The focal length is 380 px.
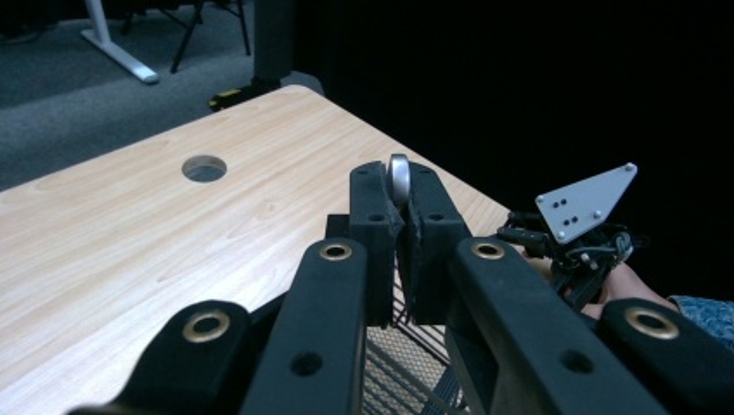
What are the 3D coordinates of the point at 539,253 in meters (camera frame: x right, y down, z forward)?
(0.181, 0.049, 0.389)

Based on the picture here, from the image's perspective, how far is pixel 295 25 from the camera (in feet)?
4.616

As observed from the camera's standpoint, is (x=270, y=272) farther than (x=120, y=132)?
No

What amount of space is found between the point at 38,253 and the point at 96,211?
5.9cm

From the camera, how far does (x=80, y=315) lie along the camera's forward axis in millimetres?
296

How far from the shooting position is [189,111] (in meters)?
1.540

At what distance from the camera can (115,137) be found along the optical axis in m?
1.341

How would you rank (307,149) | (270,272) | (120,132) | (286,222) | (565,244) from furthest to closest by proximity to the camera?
(120,132) → (307,149) → (286,222) → (270,272) → (565,244)

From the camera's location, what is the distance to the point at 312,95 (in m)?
0.612

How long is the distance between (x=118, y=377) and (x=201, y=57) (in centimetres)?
192.7

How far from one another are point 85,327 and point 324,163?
30.6cm

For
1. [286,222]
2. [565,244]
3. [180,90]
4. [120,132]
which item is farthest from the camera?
[180,90]

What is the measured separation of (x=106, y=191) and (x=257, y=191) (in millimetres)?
152

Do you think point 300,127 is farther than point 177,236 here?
Yes

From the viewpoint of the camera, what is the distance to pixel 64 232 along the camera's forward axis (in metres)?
0.344

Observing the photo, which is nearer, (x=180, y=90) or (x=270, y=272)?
(x=270, y=272)

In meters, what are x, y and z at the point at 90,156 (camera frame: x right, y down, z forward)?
(-0.927, -0.170, 1.256)

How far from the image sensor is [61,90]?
1.459 meters

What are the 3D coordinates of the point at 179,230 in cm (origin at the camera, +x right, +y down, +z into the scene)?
(-18.6, 2.4, 37.3)

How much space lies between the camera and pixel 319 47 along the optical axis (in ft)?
4.628

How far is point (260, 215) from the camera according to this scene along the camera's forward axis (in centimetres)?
41.1

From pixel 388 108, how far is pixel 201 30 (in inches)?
56.29

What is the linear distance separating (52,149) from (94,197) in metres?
1.169
